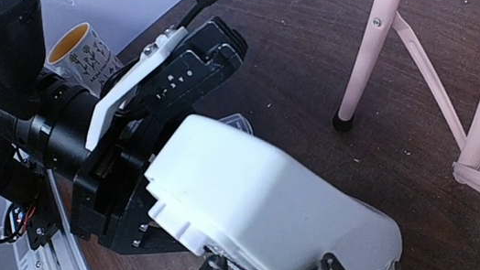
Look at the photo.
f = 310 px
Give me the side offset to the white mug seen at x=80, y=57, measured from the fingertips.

Maybe 26.3cm left.

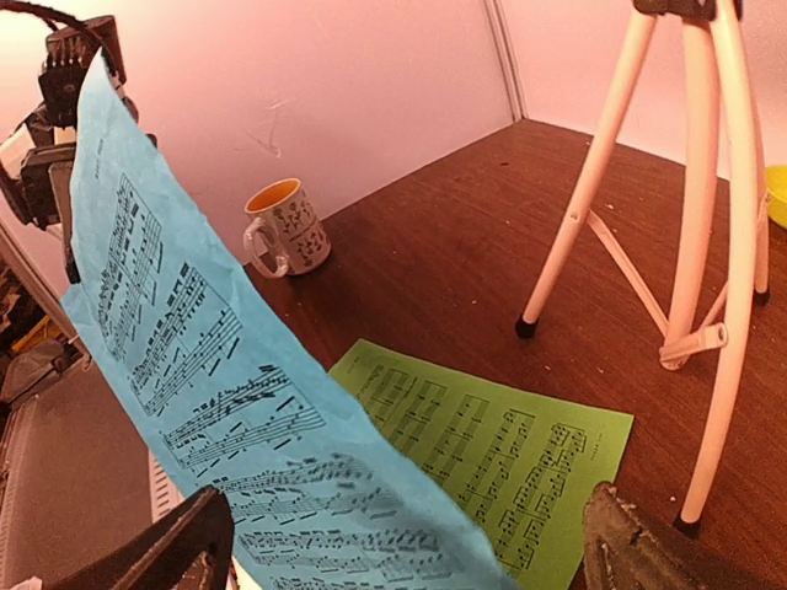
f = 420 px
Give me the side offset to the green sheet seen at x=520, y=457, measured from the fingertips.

Maybe 9.2cm right.

